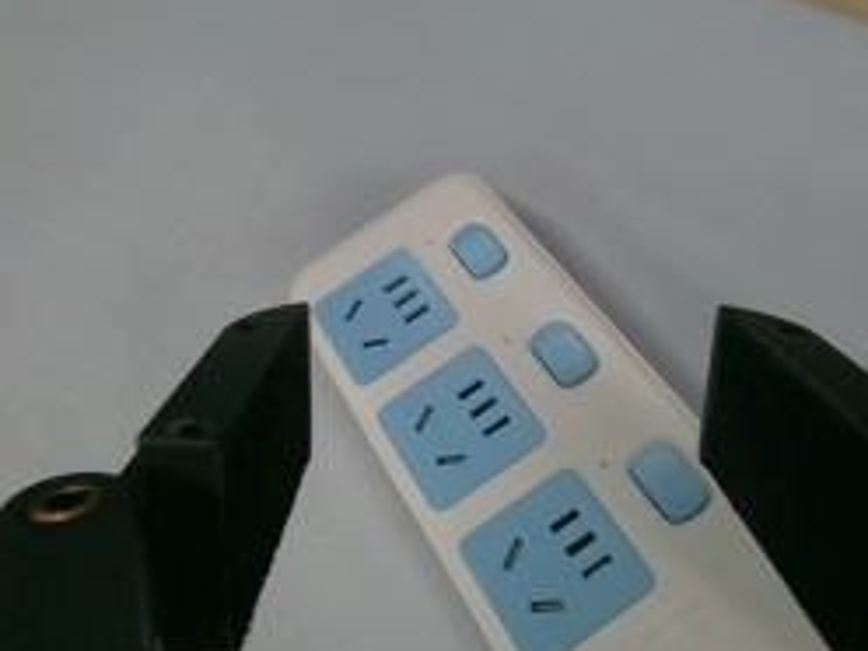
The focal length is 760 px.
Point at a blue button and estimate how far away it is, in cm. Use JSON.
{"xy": [666, 481], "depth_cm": 17.7}
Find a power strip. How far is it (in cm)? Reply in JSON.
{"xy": [530, 428], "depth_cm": 19.2}
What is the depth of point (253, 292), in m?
0.27
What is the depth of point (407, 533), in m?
0.22
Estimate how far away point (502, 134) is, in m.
0.28
